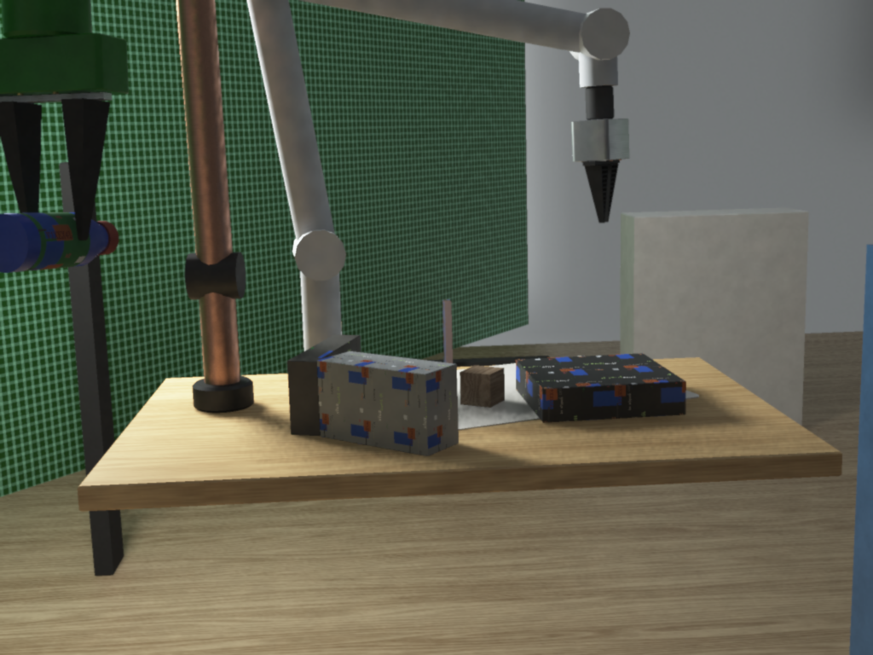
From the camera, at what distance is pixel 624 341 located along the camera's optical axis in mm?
4305

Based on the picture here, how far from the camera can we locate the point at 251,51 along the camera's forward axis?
4.579 meters

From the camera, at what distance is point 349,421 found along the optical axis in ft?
4.255

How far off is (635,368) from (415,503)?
2195mm

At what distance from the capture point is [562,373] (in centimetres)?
143.3

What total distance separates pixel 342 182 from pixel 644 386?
154.22 inches

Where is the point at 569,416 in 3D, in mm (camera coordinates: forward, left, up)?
(1360, -165, -111)

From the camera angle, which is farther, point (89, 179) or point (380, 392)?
point (380, 392)

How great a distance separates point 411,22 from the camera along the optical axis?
5506 mm

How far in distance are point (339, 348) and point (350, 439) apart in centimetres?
14.6

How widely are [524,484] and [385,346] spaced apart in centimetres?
435.4

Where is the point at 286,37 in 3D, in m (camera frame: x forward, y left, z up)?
(1.469, 0.202, 0.390)

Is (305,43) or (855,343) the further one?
(855,343)

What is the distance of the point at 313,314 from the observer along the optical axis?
5.047ft

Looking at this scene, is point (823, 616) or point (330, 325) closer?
point (330, 325)

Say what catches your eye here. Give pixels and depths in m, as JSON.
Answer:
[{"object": "box", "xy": [599, 387], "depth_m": 1.358}]

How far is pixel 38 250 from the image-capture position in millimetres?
858

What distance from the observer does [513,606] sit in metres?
2.764
